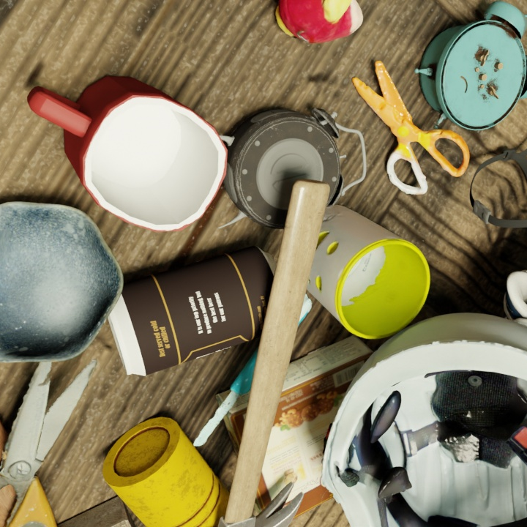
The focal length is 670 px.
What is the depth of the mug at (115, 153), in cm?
43.6
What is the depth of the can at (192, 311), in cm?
52.0
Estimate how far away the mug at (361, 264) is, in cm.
55.4
